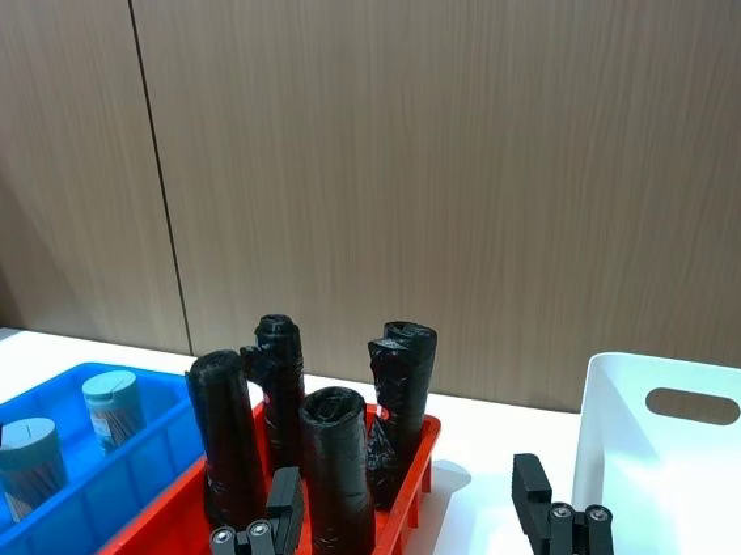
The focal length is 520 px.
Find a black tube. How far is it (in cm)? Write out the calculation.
Position in the image: (233, 490)
Endpoints: (204, 443), (255, 436)
Size in pixels = sqrt((255 - 204)^2 + (443 - 436)^2) = 51 px
True size: about 3.6 cm
Depth = focal length * true size / size in pixels = 520 * 3.6 / 51 = 36.7 cm
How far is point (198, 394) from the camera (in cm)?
36.8
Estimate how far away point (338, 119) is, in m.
0.57
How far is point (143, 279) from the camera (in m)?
0.74
